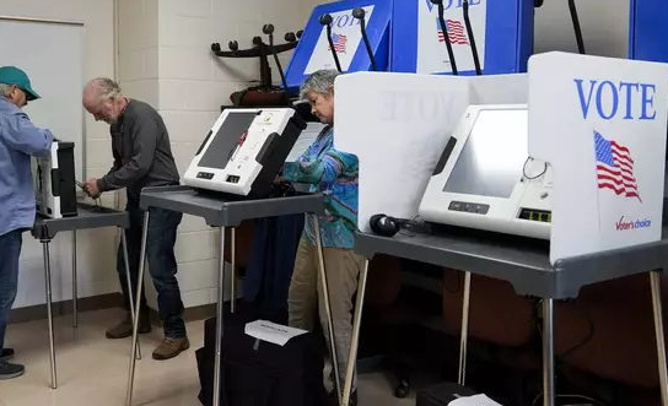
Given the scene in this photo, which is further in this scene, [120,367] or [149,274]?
[149,274]

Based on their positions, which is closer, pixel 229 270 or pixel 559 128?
pixel 559 128

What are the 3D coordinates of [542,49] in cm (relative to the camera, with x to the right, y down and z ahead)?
(89, -65, 314)

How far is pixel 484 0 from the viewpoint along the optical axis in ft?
8.85

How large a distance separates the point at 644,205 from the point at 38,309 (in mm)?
3583

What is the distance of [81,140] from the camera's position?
425 cm

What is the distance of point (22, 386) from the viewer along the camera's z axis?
3214 mm

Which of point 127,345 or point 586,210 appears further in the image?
point 127,345

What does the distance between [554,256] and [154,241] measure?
2522 mm

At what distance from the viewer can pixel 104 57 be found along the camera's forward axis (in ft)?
14.2

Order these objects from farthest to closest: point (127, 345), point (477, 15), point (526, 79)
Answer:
point (127, 345) → point (477, 15) → point (526, 79)

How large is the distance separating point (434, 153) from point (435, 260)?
1.58ft

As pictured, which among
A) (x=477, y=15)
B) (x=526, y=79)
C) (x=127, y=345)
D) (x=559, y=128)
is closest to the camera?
(x=559, y=128)

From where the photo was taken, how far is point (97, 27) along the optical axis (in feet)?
14.1

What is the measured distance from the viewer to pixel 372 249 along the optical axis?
74.2 inches

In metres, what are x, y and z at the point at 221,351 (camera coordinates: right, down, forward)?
(-0.41, 0.54, 2.66)

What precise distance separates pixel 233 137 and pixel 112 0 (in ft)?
6.93

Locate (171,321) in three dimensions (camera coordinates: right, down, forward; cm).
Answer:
(-82, 60, 369)

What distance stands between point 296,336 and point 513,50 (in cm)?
128

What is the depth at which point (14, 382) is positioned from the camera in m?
3.27

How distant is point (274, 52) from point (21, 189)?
5.14ft

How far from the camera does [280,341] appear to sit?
2585 mm

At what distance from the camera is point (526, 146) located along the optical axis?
1.80 m
